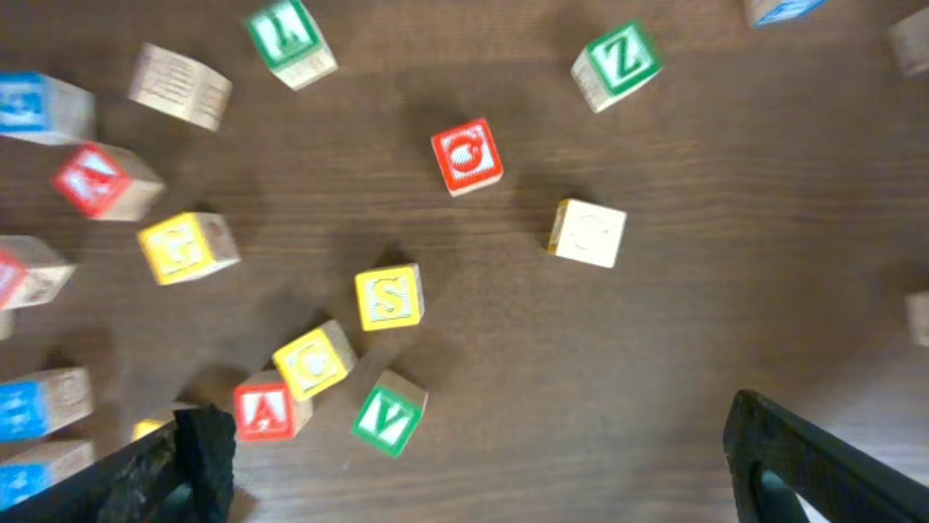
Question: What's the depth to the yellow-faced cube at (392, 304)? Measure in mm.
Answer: About 250 millimeters.

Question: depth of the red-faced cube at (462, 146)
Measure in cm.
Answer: About 24.2 centimeters.

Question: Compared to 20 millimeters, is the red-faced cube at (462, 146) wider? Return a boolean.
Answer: True

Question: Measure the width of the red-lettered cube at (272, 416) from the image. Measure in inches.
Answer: About 1.6 inches.

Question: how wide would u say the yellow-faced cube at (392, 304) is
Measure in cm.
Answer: About 3.3 centimeters.

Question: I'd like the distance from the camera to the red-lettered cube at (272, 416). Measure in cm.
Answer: About 25.3 centimeters.

